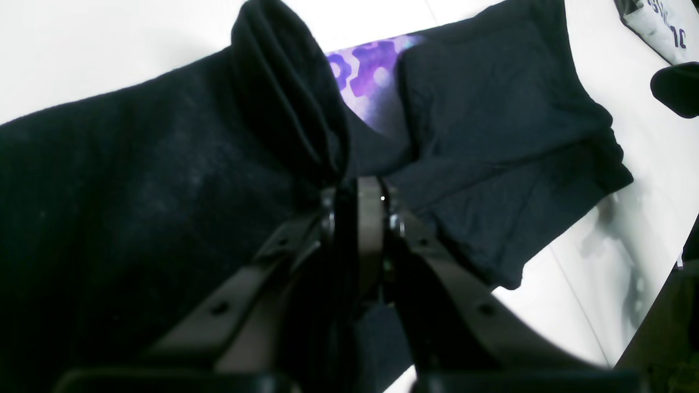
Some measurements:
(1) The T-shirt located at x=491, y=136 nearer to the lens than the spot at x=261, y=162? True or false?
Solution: false
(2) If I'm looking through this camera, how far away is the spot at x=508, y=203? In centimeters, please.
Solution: 20.7
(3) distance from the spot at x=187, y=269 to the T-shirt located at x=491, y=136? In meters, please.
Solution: 0.207
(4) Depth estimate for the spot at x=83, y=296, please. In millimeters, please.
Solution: 109
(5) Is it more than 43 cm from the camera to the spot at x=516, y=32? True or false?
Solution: false
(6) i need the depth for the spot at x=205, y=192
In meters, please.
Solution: 0.131
